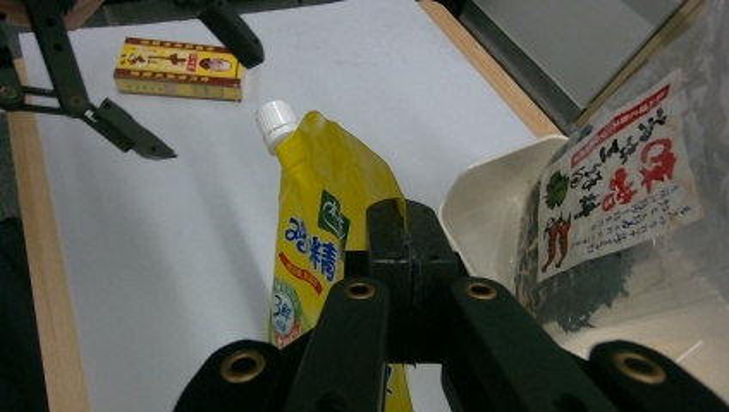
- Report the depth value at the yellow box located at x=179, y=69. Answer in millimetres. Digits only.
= 380
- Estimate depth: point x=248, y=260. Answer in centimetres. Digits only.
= 32
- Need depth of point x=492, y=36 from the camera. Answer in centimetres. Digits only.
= 159
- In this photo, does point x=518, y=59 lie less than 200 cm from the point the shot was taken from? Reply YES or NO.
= YES
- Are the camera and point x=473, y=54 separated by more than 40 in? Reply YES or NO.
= NO
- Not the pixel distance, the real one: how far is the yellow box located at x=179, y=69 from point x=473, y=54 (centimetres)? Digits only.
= 41
